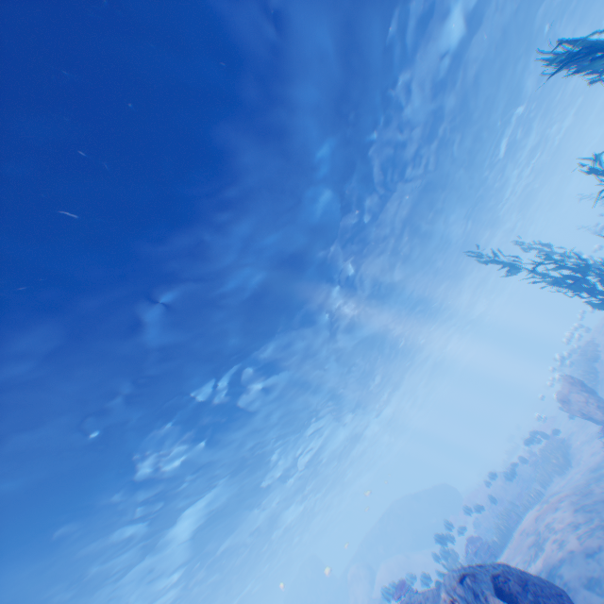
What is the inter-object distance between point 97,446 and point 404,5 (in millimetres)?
17608

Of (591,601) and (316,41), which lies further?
(316,41)

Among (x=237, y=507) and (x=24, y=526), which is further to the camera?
(x=237, y=507)

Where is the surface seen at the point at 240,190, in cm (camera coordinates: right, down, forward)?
(-184, -333, 899)

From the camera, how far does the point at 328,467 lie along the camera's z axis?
33.0m

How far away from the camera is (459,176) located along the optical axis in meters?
18.8

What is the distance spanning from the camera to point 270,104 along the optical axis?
8.32 meters

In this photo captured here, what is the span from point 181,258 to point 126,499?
10.8 m

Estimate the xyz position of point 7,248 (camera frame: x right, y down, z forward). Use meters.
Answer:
(-5.94, -1.07, 6.09)

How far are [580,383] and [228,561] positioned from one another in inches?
1128

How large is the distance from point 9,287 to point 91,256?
1615 mm

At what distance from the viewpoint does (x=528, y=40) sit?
16.3m

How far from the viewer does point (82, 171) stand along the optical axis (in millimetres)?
6289

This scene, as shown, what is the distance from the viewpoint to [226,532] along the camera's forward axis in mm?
21953

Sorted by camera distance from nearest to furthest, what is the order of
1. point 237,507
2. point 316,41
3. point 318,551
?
point 316,41
point 237,507
point 318,551

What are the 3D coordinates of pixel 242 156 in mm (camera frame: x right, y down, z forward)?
(-1688, -4108, 8508)

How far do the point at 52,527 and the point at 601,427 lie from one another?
71.3 feet

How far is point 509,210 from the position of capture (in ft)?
102

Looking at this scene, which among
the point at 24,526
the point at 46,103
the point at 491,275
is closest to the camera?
the point at 46,103

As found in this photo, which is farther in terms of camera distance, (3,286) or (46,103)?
(3,286)

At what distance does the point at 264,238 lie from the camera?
10.6 meters

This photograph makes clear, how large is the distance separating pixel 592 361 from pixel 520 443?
63.1ft

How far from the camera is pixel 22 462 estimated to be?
856 cm
